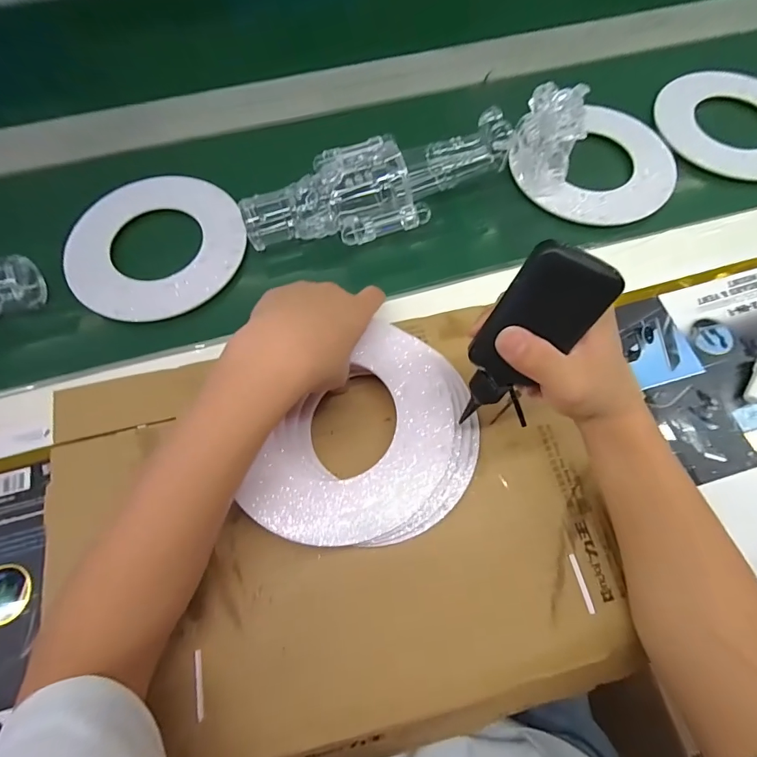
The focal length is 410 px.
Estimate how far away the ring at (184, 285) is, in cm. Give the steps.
Edge pixels: (64, 247), (247, 246)
Physical span: about 20.3 cm
Span in the image = sqrt((247 - 64)^2 + (247 - 246)^2) = 183 px
Depth = focal length * physical span / span in the image = 410 * 20.3 / 183 = 45.5 cm
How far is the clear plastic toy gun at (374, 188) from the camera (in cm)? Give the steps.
Edge pixels: (244, 224), (509, 146)
Physical span: about 30.2 cm
Span in the image = sqrt((509 - 244)^2 + (224 - 146)^2) = 276 px
Depth = focal length * physical span / span in the image = 410 * 30.2 / 276 = 44.9 cm
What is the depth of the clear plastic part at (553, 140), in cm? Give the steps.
Edge pixels: (584, 84), (530, 199)
Physical span: about 14.0 cm
Span in the image = sqrt((584 - 530)^2 + (199 - 84)^2) = 127 px
Depth = focal length * physical span / span in the image = 410 * 14.0 / 127 = 45.2 cm
